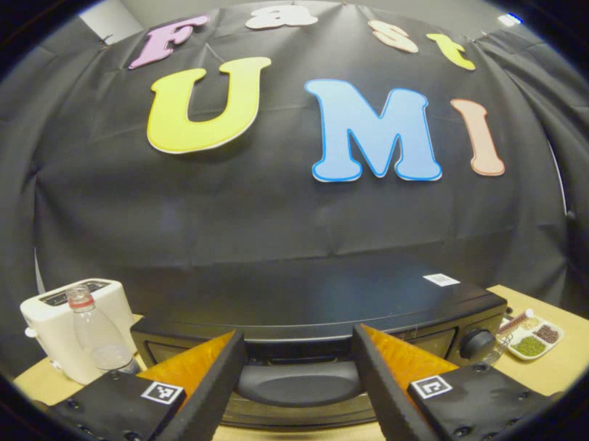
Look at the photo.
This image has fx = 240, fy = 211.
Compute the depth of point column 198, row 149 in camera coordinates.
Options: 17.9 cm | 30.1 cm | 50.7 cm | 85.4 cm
50.7 cm
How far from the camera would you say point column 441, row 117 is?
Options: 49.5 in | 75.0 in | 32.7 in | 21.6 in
21.6 in
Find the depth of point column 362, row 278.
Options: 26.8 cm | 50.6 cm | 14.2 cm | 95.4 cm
26.8 cm
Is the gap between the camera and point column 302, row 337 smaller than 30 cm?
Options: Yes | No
Yes
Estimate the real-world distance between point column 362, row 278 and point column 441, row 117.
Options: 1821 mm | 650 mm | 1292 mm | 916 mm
650 mm
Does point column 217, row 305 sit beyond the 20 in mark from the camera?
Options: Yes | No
No
